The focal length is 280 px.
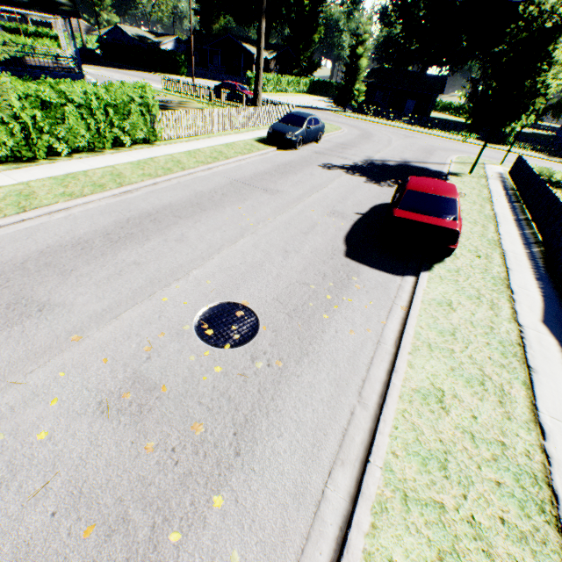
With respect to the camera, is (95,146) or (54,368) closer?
(54,368)

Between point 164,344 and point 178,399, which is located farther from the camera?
point 164,344

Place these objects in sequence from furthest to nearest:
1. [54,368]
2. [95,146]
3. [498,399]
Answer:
[95,146], [498,399], [54,368]

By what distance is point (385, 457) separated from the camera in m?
3.49

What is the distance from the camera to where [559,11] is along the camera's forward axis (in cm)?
1235

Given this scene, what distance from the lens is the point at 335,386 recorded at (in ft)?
14.2

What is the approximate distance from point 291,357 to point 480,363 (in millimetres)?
3376

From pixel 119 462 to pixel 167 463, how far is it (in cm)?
52

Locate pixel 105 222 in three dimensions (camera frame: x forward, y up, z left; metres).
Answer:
(7.20, 1.50, 4.49)

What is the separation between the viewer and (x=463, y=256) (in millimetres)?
8133

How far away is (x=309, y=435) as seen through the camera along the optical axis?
3697 mm

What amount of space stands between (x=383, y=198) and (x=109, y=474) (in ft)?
39.1

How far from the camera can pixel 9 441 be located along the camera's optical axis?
318 centimetres

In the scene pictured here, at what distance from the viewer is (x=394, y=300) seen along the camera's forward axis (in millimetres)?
6242

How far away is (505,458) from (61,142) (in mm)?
14394

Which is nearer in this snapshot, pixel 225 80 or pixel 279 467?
pixel 279 467

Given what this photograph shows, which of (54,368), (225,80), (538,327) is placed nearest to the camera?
(54,368)

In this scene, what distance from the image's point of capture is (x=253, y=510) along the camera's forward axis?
300cm

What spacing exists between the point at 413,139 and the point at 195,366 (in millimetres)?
29257

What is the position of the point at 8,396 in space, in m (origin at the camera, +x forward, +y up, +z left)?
(3.56, -1.46, 3.45)

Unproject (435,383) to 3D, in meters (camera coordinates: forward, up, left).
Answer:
(4.48, -1.63, -2.47)

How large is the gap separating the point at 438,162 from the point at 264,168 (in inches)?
524

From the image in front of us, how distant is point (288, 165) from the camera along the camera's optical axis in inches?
534
